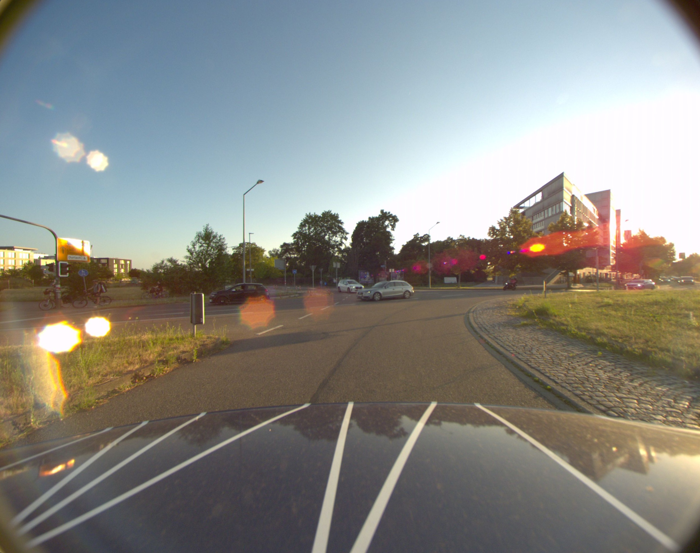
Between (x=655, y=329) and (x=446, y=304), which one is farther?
(x=446, y=304)

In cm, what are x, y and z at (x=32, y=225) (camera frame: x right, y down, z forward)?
(-1912, -324, 1475)

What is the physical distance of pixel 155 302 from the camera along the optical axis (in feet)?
62.4

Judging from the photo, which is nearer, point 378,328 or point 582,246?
point 378,328

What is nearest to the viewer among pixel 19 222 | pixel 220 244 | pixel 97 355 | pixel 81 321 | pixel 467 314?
pixel 97 355

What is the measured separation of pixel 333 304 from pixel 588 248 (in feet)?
144

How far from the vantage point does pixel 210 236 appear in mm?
27558

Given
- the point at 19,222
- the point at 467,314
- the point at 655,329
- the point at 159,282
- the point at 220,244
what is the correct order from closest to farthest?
the point at 655,329 < the point at 467,314 < the point at 19,222 < the point at 159,282 < the point at 220,244

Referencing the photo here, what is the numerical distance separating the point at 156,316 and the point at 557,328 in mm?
16791

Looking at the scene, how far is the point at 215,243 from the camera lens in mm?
27757

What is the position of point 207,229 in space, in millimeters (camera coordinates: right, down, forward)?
(-15908, -5436, 27074)

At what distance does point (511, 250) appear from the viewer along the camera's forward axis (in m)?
38.8

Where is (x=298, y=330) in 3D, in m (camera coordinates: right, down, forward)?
(-1.74, 1.70, 8.10)

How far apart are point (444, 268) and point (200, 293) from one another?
63.8 meters

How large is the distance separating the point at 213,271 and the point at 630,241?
80.2 m

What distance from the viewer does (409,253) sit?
221 ft

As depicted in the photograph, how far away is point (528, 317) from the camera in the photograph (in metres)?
8.63

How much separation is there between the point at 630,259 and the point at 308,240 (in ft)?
233

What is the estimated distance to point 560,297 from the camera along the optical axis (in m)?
14.8

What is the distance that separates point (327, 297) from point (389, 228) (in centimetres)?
3062

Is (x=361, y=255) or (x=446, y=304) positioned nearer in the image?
(x=446, y=304)

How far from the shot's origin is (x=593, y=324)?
6.76m

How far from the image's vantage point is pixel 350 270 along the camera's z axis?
51425mm
